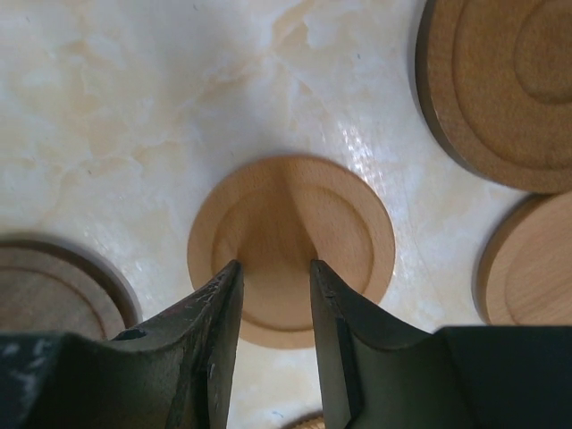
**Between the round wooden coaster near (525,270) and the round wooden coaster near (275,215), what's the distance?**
11.6cm.

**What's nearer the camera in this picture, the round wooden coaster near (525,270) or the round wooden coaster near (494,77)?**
The round wooden coaster near (494,77).

